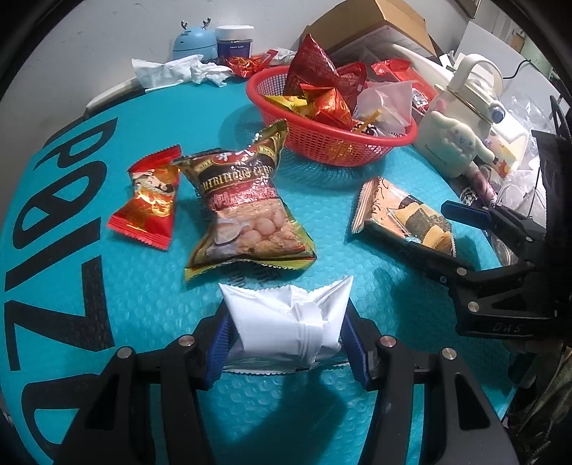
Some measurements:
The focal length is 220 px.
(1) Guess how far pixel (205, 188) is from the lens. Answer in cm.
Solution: Estimated at 11.0 cm.
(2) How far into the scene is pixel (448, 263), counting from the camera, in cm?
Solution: The depth is 10.9 cm.
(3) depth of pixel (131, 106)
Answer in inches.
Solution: About 9.0 in.
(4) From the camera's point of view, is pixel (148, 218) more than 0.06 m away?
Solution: Yep.
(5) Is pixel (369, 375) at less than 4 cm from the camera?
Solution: Nope.
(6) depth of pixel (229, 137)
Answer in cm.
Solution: Close to 20.8 cm.
